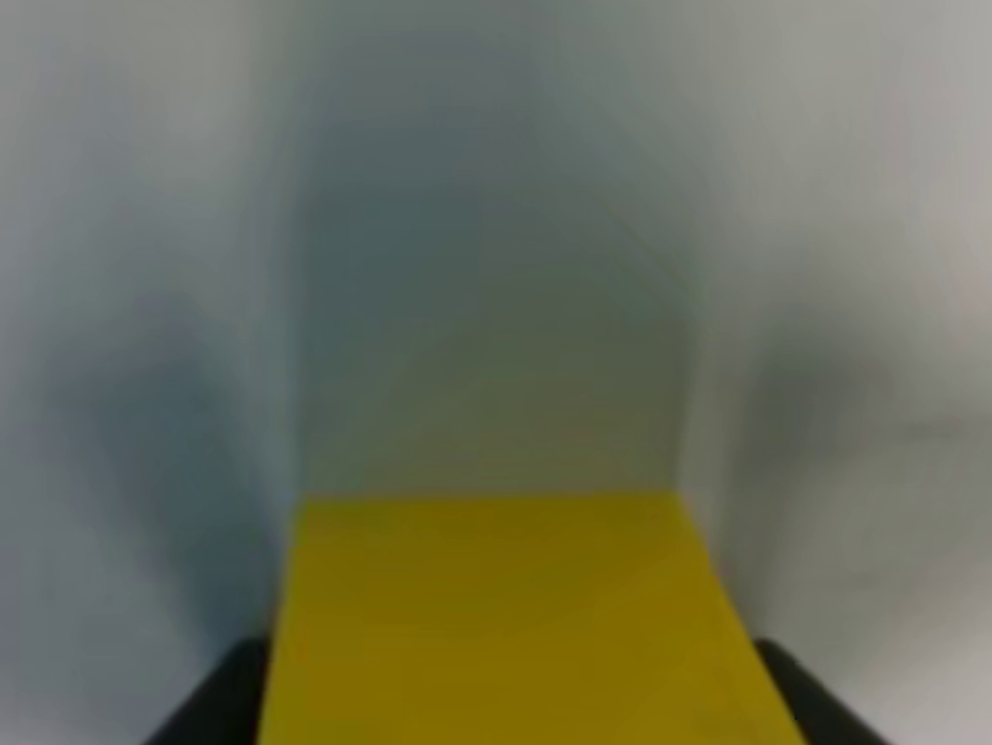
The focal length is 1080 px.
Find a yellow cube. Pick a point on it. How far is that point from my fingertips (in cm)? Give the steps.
Where the fingertips would meet: at (518, 676), depth ~ 12.4 cm
Yellow cube: at (512, 665), depth ~ 9.1 cm
Forward = object depth - fingertip depth = 9.1 - 12.4 = -3.3 cm
Right of the fingertips ~ -0.1 cm
Down from the fingertips ~ -0.9 cm
Distance = sqrt(forward**2 + right**2 + down**2) = sqrt((-3.3)**2 + (-0.1)**2 + (-0.9)**2) = 3.4 cm
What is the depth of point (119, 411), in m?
0.100
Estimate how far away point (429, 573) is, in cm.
10.1
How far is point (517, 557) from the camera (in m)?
0.103
